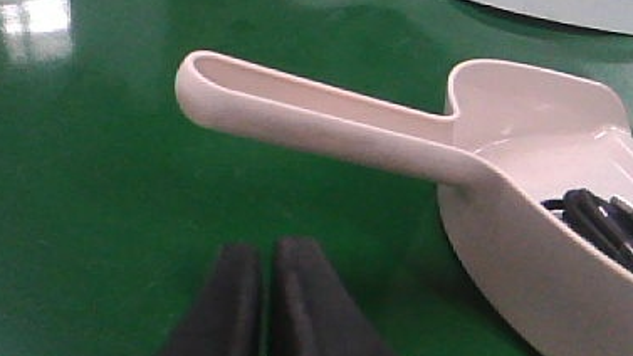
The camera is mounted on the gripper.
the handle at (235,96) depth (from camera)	27.7 centimetres
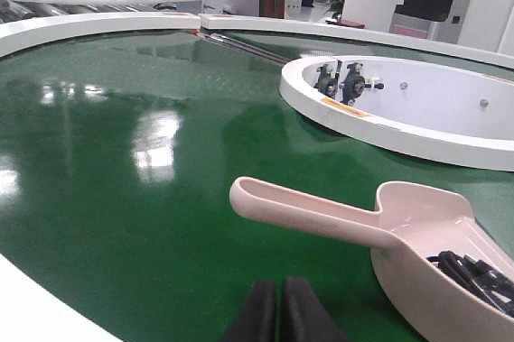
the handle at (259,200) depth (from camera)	27.7 centimetres
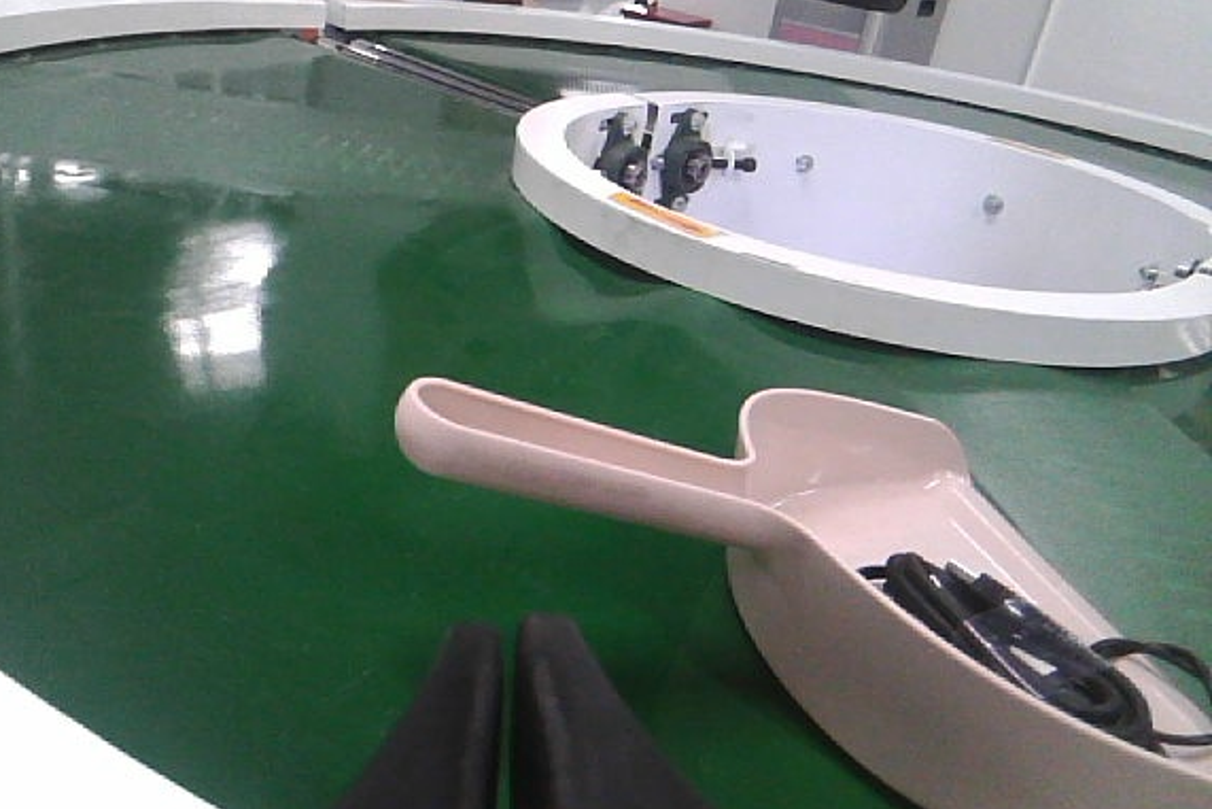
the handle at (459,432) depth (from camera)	27.6 centimetres
